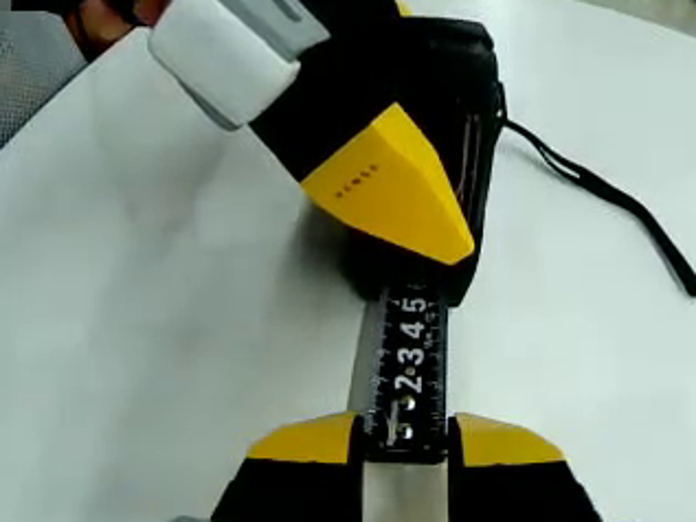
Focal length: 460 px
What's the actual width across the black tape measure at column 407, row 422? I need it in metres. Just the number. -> 0.020
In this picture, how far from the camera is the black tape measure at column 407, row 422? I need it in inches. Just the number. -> 4.6
